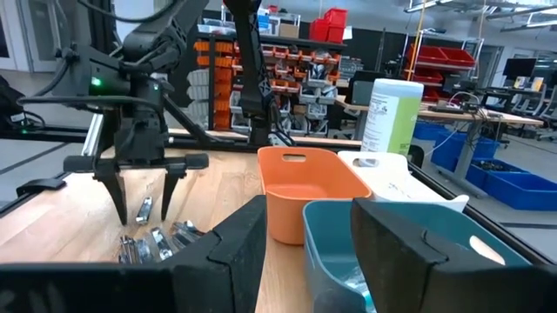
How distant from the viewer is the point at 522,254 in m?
0.393

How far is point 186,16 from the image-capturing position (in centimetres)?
43.0

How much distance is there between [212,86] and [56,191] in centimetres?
231.8

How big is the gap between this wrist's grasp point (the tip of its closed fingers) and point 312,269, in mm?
183

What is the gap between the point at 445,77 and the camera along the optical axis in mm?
3181

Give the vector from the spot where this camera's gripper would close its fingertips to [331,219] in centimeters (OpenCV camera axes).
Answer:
(5.2, 5.8, 23.9)

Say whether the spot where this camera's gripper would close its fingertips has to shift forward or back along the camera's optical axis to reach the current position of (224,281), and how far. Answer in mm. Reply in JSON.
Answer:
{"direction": "back", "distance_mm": 56}

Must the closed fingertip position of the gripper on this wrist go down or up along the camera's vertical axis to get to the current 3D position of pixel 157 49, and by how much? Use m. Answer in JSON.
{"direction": "up", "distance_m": 0.165}

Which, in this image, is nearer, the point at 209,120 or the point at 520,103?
the point at 209,120

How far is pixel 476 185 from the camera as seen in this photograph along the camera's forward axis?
2.884 metres

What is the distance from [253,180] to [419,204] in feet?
1.043

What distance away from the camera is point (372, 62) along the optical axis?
389.4 centimetres

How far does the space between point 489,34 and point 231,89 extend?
438.9 centimetres

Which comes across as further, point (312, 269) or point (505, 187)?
point (505, 187)

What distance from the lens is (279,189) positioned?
1.744 ft

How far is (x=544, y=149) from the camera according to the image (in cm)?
425.7

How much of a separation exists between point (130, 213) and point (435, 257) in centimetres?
45.1

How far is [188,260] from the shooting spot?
0.193ft

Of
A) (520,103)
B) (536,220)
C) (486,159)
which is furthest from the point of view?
(520,103)

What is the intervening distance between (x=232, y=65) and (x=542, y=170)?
11.984ft

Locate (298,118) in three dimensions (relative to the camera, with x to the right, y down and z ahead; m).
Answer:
(0.164, -0.340, 2.461)

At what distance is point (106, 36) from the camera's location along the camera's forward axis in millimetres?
601

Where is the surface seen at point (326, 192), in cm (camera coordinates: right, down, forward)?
(8.7, 6.5, 52.6)

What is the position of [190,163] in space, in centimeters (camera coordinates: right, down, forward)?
(-13.2, 0.9, 41.3)

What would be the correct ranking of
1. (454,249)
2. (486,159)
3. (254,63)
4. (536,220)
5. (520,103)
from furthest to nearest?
(520,103) > (486,159) > (536,220) > (254,63) > (454,249)

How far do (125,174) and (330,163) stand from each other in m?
0.396

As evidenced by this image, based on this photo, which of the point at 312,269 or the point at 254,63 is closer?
the point at 312,269
